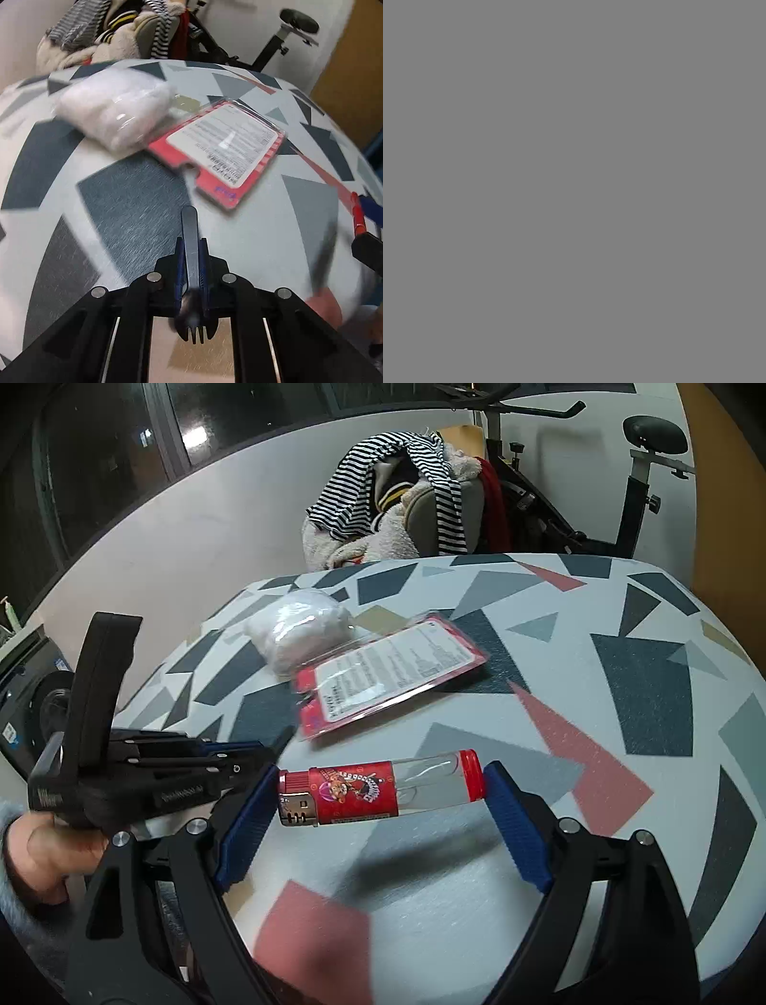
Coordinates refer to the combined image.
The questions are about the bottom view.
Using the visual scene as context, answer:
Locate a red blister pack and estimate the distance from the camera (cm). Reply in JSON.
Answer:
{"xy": [388, 675], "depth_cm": 24.2}

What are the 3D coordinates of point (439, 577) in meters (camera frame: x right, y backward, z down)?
(0.083, -0.412, -0.168)

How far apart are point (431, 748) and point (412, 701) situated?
5.0cm

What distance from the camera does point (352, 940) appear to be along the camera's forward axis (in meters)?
0.109

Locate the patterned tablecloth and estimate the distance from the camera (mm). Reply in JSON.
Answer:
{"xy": [623, 689], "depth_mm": 173}

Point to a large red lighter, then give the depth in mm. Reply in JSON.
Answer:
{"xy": [365, 790], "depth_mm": 106}

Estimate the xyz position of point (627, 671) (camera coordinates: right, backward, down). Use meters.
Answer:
(0.202, -0.183, -0.015)

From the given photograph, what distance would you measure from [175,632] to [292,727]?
1.153 m

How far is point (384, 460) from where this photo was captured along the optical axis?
64.4cm

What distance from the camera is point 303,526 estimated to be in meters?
0.938

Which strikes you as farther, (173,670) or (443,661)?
(173,670)

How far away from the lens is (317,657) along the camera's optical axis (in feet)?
0.956

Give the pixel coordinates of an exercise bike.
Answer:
[642, 479]

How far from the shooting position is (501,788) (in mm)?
95

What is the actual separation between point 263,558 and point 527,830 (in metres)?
1.240

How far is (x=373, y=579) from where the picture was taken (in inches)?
18.72

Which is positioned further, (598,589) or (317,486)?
(317,486)

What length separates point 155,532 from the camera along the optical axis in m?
0.766

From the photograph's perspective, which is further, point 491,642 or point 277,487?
point 277,487

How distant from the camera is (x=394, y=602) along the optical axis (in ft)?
1.248

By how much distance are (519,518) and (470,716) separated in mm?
990
